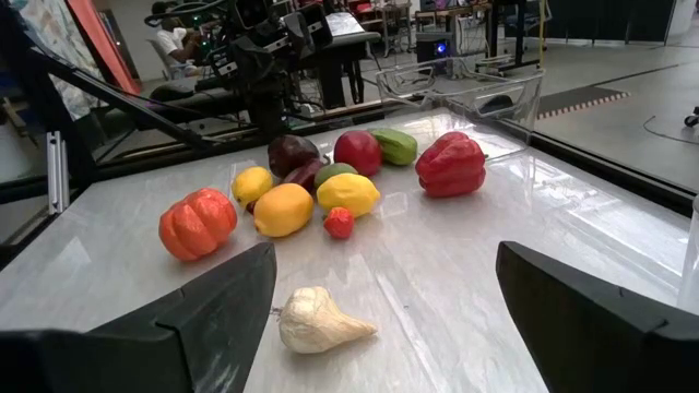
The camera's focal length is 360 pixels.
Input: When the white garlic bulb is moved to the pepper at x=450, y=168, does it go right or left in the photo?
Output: Right
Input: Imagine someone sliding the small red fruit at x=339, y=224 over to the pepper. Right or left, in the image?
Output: Right
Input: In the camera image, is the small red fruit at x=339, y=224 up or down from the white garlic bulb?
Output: Up
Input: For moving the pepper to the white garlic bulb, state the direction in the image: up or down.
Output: Down
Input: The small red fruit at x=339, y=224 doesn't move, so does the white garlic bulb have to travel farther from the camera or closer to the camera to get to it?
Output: Farther
